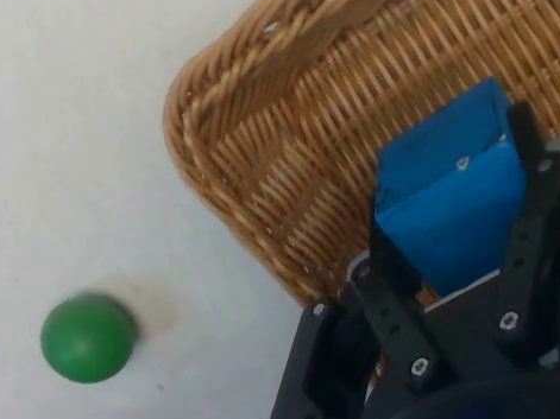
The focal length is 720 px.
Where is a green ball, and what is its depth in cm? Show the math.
Location: (89, 331)
Opposite edges: (56, 370), (120, 306)
Span in pixels = √((120 − 56)² + (370 − 306)²) = 91 px
Actual span ≈ 4.3 cm
Distance = focal length × actual span / span in pixels = 720 × 4.3 / 91 = 34.0 cm
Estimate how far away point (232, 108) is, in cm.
27.5
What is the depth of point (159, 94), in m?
0.319
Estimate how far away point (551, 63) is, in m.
0.301
